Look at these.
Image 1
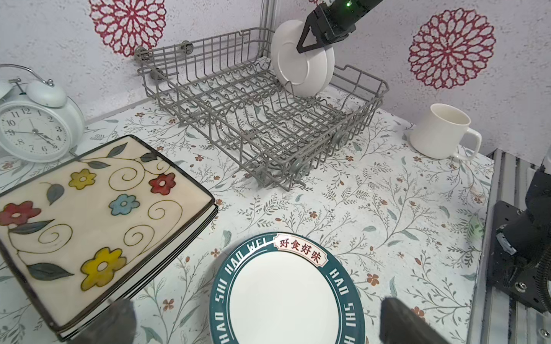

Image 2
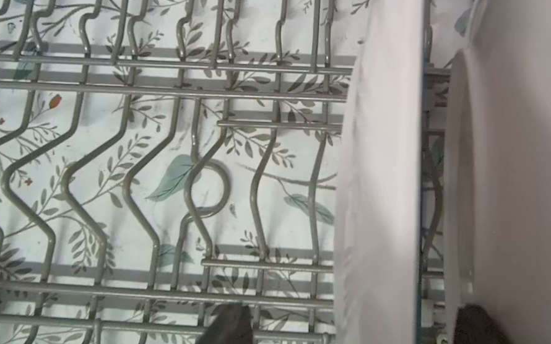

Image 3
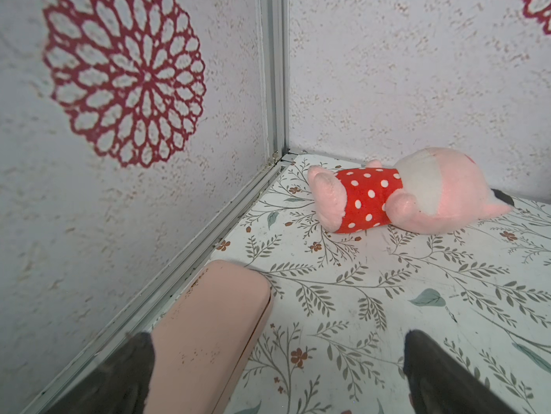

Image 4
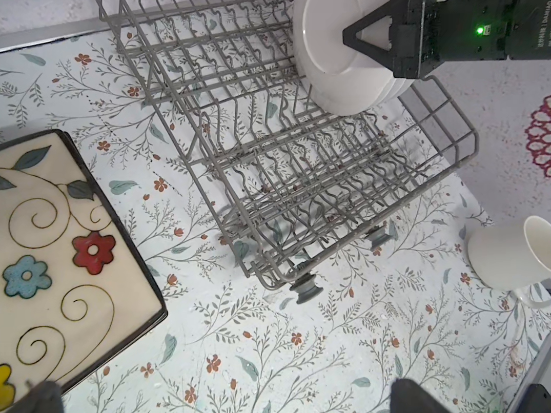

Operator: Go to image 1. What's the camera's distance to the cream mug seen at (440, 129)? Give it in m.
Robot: About 0.571 meters.
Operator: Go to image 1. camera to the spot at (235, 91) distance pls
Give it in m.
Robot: Its depth is about 0.688 meters.
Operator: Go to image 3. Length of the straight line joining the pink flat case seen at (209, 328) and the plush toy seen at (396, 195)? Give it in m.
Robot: Close to 0.205 meters.
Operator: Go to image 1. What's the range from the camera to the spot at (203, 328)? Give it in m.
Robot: Maybe 0.302 meters.
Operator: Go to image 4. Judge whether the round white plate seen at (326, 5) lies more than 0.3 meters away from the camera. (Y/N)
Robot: Y
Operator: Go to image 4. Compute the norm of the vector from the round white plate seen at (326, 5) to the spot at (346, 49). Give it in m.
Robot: Estimated: 0.058 meters.
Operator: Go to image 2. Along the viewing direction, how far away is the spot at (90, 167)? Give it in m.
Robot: That's 0.266 meters.
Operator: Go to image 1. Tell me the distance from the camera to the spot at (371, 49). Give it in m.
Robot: The camera is 0.742 meters from the spot at (371, 49).
